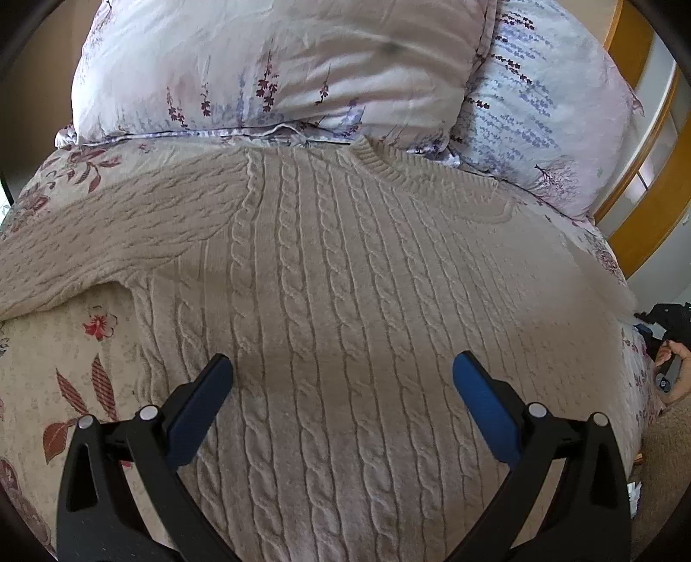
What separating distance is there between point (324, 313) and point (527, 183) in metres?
0.42

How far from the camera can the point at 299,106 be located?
224 mm

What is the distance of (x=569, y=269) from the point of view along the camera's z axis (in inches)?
10.06

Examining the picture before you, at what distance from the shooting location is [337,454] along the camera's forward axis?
102 millimetres

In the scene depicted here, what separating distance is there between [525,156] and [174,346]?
0.47 metres

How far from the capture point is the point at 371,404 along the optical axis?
0.12 metres

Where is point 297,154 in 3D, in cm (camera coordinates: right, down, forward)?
(-4.4, -12.2, 22.9)

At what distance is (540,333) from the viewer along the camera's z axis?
0.579 feet

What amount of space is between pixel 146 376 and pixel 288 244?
0.12 meters

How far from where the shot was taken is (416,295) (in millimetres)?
169

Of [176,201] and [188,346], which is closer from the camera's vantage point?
[188,346]

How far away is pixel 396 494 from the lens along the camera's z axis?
93mm

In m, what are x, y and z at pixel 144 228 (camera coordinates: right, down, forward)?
(-0.136, -0.036, 0.141)

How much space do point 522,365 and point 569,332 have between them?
100 mm

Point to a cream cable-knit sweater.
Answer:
[328, 276]

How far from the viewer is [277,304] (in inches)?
5.48

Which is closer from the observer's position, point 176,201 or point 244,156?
point 176,201
